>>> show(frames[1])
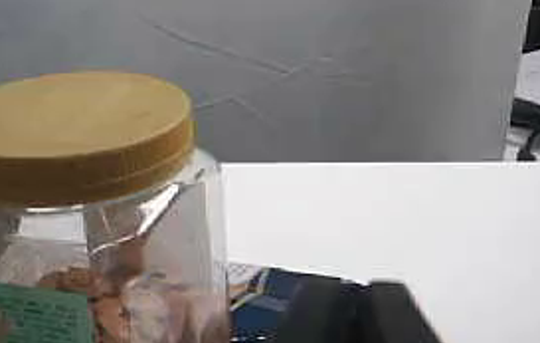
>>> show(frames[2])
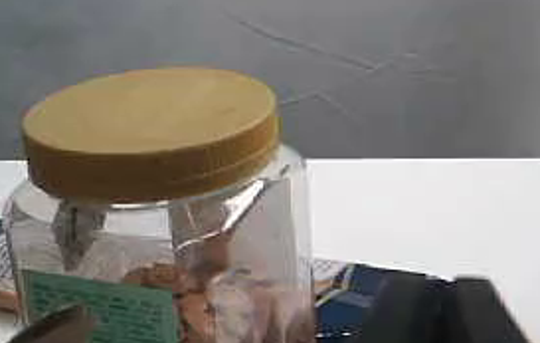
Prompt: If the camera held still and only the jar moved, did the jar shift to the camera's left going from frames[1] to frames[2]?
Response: No

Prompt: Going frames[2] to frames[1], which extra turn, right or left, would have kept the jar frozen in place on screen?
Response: Left

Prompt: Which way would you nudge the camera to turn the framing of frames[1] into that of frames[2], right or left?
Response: Left

